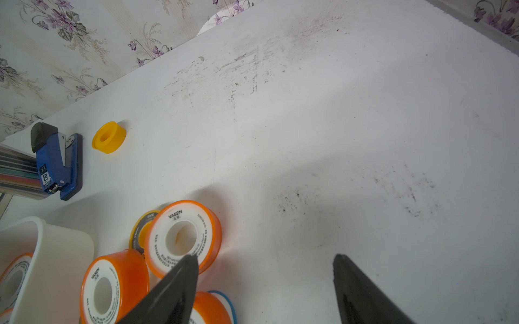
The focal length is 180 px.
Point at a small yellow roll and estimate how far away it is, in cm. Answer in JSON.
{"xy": [109, 137], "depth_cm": 32.6}
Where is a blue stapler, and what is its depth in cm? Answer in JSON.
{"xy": [56, 165], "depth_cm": 31.0}
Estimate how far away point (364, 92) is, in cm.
22.9
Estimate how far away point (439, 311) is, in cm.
13.2
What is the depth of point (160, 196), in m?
0.256
